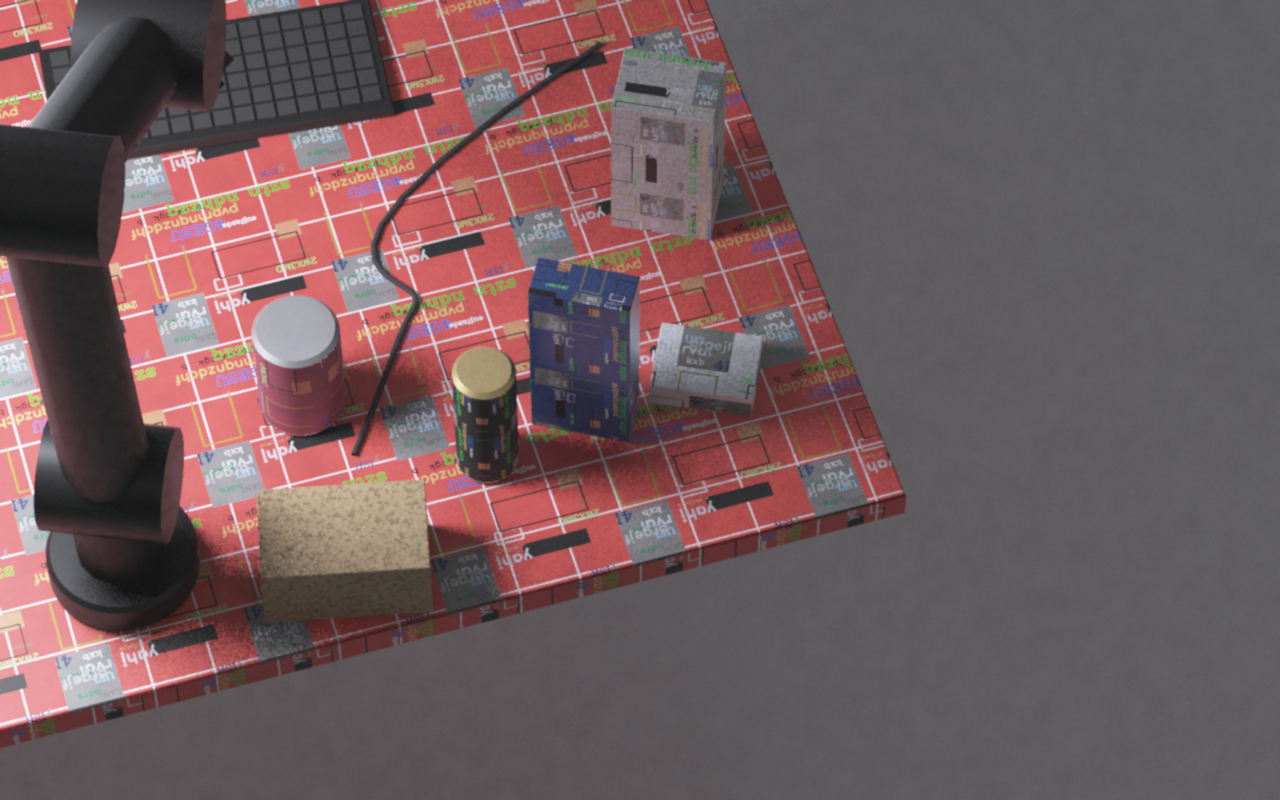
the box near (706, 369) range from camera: 3.96m
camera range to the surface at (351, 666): 4.92m
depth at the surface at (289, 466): 3.94m
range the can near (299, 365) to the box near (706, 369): 0.35m
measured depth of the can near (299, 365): 3.87m
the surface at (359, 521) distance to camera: 3.83m
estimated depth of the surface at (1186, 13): 5.42m
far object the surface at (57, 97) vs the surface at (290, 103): the surface at (290, 103)
